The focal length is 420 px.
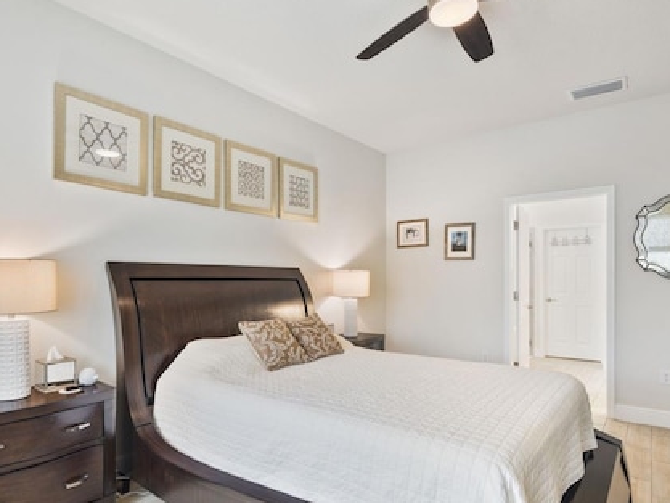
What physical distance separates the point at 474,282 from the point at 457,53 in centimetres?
242

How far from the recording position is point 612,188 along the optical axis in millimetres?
3928

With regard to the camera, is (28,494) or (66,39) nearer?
(28,494)

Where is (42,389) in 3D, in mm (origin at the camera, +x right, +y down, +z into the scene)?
(-1494, 707, 2049)

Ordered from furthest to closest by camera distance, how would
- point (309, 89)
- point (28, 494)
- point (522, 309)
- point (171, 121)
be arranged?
point (522, 309)
point (309, 89)
point (171, 121)
point (28, 494)

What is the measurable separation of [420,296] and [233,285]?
8.34ft

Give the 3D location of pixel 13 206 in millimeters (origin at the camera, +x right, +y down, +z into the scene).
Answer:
(-1703, -233, 2186)

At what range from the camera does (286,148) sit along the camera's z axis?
3.90 m

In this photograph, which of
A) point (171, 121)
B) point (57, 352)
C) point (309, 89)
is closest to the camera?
point (57, 352)

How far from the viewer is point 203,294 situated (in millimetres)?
2921

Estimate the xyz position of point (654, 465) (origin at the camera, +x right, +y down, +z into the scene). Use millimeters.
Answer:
(2154, 1452, 2855)

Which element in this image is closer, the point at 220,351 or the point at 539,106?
the point at 220,351

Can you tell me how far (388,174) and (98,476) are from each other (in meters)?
4.32

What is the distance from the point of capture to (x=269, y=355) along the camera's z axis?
2554 millimetres

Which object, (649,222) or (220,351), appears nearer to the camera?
(220,351)

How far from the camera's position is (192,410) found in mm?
2104

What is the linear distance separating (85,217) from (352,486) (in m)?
2.12

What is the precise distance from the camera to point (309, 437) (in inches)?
63.8

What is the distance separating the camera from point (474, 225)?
184 inches

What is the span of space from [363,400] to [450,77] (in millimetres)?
2625

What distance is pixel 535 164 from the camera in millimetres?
4339

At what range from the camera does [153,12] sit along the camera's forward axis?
2.52 metres

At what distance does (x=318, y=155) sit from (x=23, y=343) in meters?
3.02
